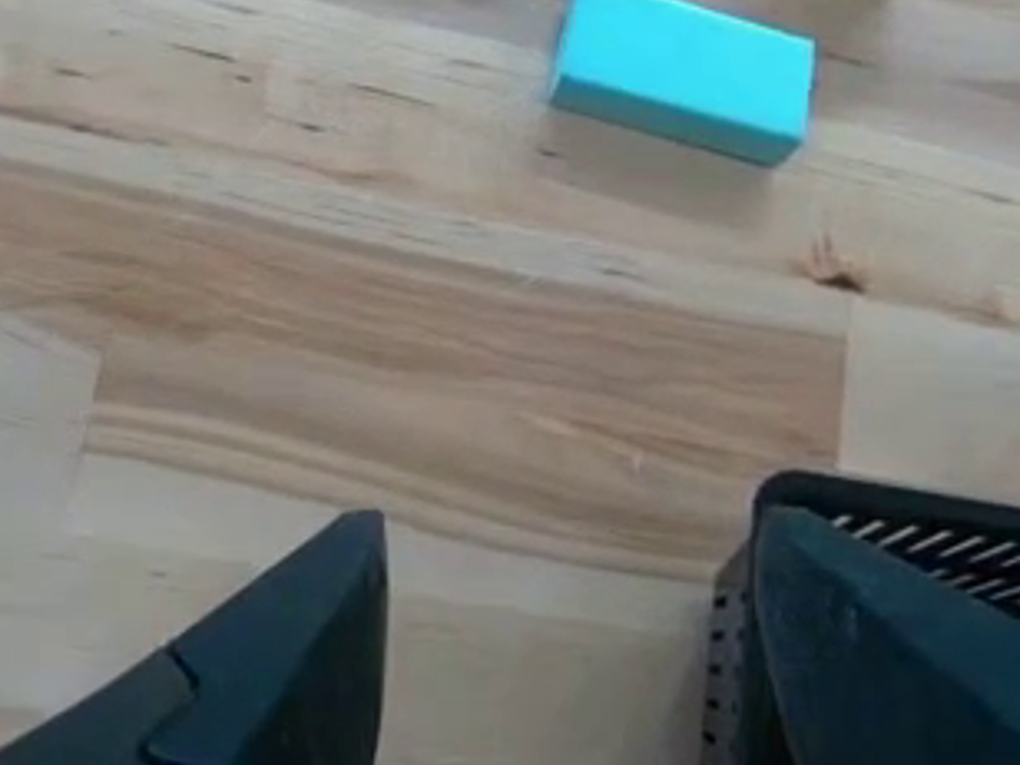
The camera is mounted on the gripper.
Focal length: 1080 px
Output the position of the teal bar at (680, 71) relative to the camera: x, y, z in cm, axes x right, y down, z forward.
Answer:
4.7, -7.2, 26.0
